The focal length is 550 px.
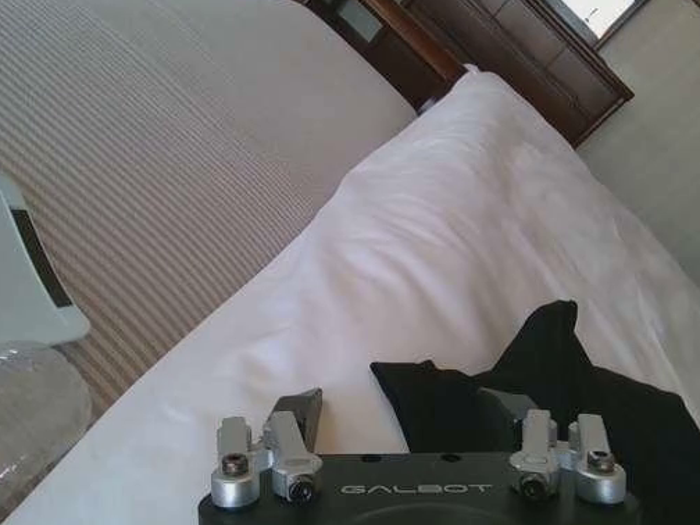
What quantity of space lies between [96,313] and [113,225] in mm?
91

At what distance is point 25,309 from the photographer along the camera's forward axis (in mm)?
334

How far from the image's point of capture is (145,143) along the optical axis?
21.22 inches

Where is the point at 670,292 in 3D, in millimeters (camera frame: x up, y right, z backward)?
(-49, 526, -875)

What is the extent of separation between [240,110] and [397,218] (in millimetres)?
390

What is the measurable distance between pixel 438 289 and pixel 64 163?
321 millimetres

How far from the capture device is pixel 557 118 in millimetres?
2738

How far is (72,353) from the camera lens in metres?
0.343

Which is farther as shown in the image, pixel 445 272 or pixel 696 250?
pixel 696 250

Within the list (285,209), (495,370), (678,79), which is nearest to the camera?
(495,370)

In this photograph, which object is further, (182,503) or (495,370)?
(495,370)

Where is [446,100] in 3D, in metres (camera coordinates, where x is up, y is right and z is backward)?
(0.353, 0.212, -1.200)

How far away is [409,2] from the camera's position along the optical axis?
107.53 inches

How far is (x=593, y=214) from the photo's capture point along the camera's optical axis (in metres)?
0.859

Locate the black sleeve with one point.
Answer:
[563, 385]

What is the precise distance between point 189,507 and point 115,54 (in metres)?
0.585

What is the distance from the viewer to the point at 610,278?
2.139ft

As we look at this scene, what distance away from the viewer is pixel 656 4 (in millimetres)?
2830
